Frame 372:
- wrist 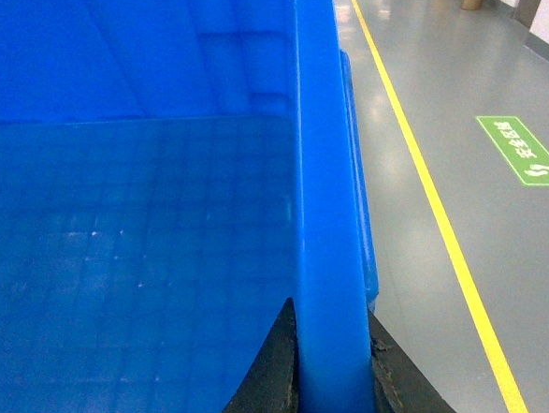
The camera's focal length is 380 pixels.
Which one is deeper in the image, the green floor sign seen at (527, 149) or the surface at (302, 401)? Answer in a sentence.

Between the green floor sign seen at (527, 149) and the surface at (302, 401), the one that lies farther from the camera is the green floor sign seen at (527, 149).

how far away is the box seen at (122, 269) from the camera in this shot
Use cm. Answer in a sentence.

From the lens, the box seen at (122, 269) is about 26.4 cm away.

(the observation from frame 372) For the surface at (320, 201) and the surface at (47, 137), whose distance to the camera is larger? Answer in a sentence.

Between the surface at (320, 201) and the surface at (47, 137), the greater distance from the camera belongs to the surface at (47, 137).

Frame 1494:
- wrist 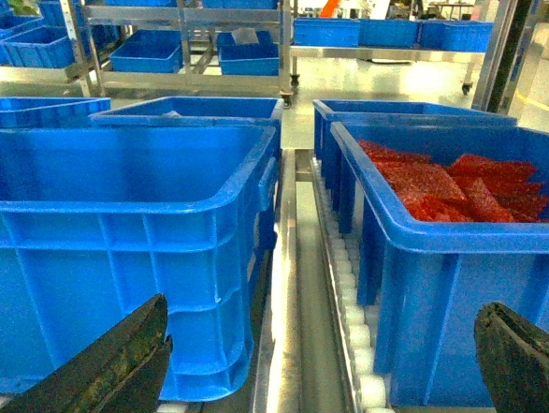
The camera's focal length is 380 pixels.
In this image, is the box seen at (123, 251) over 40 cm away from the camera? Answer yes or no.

No.

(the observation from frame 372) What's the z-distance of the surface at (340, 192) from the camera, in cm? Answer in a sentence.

The distance between the camera and the surface at (340, 192) comes out to 9.7 cm.

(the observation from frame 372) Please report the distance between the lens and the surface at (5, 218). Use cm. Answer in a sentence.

In camera coordinates, the surface at (5, 218) has a depth of 29.1 cm.

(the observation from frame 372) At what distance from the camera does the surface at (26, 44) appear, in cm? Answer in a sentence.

Looking through the camera, the surface at (26, 44) is about 26.4 cm away.

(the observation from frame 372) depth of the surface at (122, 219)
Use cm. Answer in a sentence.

In camera coordinates, the surface at (122, 219) has a depth of 28.4 cm.

